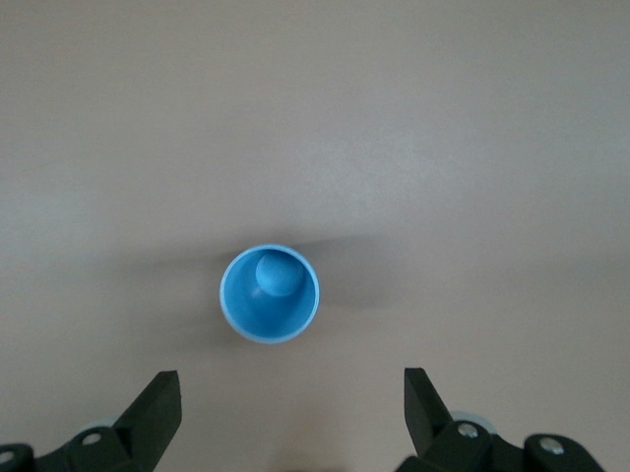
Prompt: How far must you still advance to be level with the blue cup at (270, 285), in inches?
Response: 10.6 in

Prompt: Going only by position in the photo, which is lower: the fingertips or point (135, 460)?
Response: Point (135, 460)

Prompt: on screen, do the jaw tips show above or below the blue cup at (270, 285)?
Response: Below

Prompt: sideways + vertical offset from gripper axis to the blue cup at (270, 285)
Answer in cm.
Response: Left 4.0 cm / down 2.6 cm

